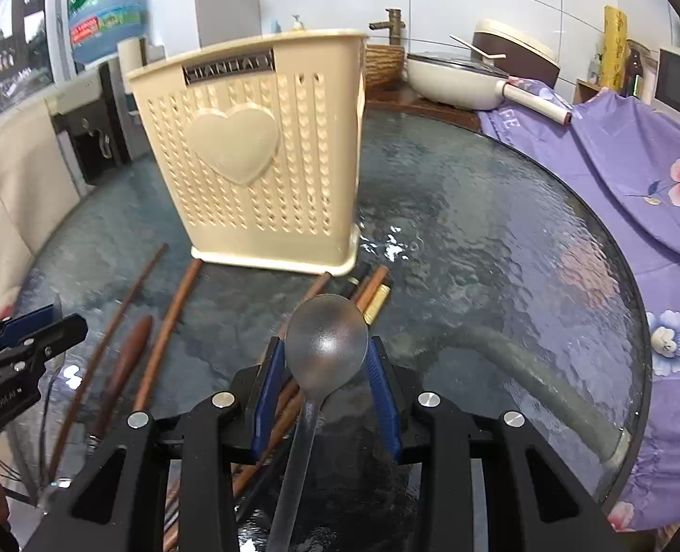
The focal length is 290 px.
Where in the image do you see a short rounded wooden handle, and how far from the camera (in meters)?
(123, 366), 0.139 meters

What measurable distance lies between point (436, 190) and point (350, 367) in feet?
0.82

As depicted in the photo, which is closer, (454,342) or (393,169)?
(454,342)

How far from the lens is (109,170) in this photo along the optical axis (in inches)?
27.90

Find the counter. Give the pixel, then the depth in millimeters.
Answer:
(490, 257), 226 millimeters

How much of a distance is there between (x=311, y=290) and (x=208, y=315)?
7.4cm

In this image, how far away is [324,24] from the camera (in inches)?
31.67

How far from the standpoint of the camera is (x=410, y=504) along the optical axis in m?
0.10

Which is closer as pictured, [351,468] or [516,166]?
[351,468]

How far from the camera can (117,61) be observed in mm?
458

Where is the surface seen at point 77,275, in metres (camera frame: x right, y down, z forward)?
(-0.269, 0.001, 0.210)

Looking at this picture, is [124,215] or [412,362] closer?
[412,362]

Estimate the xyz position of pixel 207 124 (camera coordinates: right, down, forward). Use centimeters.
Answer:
(-7.3, -8.4, 13.4)

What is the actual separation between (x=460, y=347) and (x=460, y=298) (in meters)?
0.04

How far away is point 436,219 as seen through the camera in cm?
26.3

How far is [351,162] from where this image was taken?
15.0cm

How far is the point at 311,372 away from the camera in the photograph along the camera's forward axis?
116 mm

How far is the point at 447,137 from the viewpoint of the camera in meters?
0.44

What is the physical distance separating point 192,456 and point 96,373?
0.17 m

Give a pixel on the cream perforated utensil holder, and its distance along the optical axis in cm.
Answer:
(253, 162), 15.1 cm
